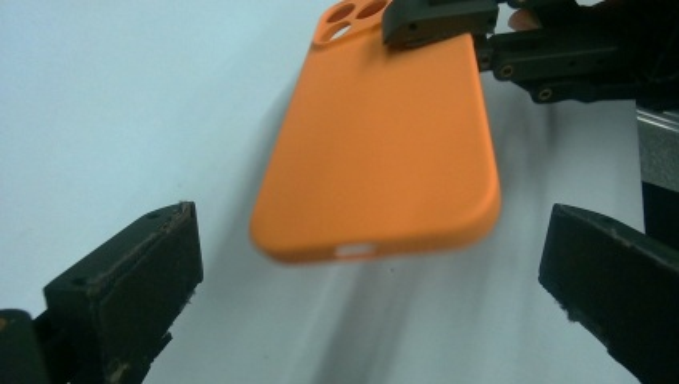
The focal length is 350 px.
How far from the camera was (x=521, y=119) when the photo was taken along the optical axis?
0.24 metres

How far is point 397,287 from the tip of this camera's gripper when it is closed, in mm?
79

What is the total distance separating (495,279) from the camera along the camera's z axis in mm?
184

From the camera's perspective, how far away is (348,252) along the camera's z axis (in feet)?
0.29

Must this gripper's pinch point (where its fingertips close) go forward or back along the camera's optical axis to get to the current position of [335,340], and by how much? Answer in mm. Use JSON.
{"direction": "forward", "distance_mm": 49}

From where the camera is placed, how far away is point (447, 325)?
170 millimetres

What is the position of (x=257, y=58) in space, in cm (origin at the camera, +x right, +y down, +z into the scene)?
(-6.1, -9.8, 25.4)

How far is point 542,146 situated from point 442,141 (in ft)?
0.57

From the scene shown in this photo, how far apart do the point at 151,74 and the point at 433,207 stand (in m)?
0.23

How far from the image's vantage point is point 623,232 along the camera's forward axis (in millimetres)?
70

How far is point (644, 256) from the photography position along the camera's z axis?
0.208 feet

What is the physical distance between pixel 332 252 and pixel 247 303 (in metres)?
0.10

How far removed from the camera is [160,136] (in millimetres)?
213

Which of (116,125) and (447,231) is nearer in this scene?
(447,231)

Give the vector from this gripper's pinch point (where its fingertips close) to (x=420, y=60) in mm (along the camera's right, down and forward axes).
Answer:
(19, -55, 10)

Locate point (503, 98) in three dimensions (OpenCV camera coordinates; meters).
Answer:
(0.119, -0.068, 0.251)

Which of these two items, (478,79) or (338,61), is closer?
(478,79)

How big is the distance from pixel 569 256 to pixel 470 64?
6.5 cm

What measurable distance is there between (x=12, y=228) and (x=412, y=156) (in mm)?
208

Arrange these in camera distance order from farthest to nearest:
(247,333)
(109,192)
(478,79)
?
(109,192) > (247,333) > (478,79)

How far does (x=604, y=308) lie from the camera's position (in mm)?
72

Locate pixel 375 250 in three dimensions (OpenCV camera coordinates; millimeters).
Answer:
(9, 14, 86)

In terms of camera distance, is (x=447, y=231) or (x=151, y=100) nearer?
(x=447, y=231)

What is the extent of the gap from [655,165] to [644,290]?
1.29 m

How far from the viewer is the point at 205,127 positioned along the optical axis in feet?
0.72

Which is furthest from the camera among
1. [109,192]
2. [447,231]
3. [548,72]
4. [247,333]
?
[109,192]

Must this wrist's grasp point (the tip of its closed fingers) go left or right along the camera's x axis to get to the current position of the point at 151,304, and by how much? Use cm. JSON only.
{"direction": "left", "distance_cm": 4.7}
